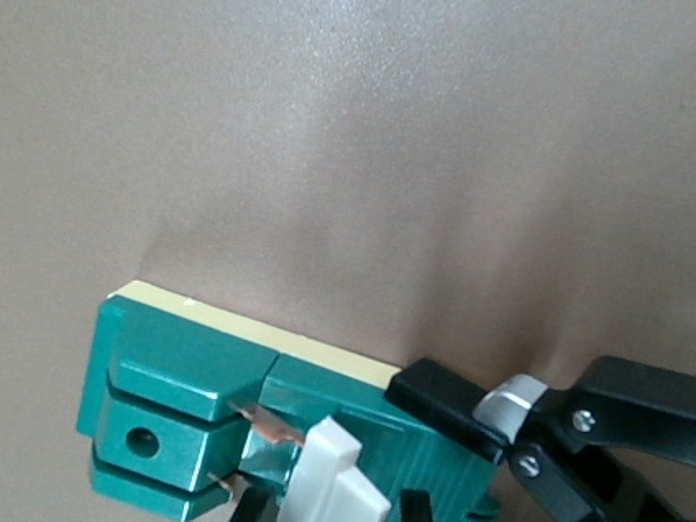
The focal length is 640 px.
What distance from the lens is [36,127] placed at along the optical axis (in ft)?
0.644

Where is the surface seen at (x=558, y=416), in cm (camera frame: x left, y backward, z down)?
(-5.0, -14.7, 3.7)

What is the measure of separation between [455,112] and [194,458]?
0.115 metres

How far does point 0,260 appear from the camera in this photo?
0.207 m

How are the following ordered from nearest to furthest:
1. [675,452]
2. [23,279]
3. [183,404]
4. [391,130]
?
[675,452]
[183,404]
[391,130]
[23,279]

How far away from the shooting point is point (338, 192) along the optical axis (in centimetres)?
18.6

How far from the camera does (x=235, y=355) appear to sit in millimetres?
175

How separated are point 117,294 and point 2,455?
0.288 feet

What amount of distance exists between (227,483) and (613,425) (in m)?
0.102

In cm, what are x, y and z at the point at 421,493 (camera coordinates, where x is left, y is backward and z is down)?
(-1.8, -14.9, 5.6)

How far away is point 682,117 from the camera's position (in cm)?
16.8

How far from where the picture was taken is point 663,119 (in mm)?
168

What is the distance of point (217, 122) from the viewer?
188 mm

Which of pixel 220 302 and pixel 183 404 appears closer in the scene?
pixel 183 404

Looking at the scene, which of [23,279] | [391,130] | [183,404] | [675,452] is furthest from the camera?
[23,279]

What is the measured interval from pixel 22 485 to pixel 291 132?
15.7cm

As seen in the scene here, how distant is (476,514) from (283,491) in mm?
55

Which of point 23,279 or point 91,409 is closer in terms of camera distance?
point 91,409

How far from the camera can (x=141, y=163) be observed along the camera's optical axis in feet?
0.635

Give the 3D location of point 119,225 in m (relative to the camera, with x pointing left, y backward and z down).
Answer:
(0.070, -0.199, -0.011)

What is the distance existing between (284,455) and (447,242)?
0.076 meters

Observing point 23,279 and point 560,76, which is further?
point 23,279

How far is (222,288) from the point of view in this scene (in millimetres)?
198
